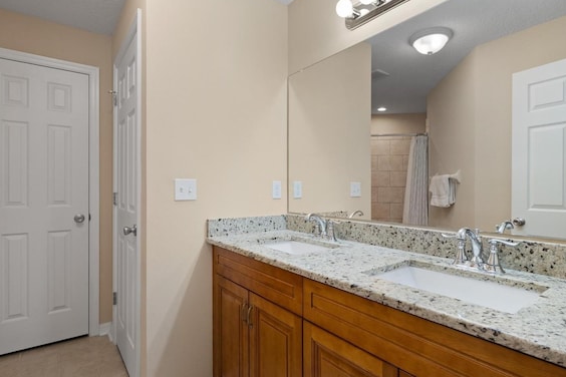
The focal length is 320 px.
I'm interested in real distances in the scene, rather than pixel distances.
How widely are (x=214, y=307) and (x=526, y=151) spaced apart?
1656 mm

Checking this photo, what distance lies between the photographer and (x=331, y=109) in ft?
6.59

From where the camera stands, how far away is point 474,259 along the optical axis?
112 centimetres

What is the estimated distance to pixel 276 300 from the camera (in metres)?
1.31

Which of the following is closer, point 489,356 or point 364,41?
point 489,356

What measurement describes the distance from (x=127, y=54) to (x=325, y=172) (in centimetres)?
145

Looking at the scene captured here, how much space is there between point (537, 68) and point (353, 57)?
3.01ft

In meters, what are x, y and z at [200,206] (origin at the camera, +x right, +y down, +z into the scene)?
(-0.46, 0.10, 1.83)

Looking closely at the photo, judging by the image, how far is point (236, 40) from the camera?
1992 millimetres

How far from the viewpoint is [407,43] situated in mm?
1522

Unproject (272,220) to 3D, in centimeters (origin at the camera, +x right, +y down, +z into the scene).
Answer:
(-7, 21, 213)

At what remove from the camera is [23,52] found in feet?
7.80

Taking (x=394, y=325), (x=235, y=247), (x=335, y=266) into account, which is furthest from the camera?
(x=235, y=247)

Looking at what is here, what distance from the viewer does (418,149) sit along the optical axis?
149cm

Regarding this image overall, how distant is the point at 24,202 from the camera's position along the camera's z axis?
2387 mm

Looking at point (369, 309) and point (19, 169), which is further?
point (19, 169)

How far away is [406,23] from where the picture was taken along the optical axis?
1508mm

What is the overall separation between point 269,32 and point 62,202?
197cm

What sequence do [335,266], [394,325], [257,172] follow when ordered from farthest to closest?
[257,172]
[335,266]
[394,325]

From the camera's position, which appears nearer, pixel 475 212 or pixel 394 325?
pixel 394 325

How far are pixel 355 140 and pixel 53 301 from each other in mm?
2480

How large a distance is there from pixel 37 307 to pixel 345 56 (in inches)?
108

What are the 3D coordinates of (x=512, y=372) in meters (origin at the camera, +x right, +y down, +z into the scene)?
(0.46, 0.37, 0.63)
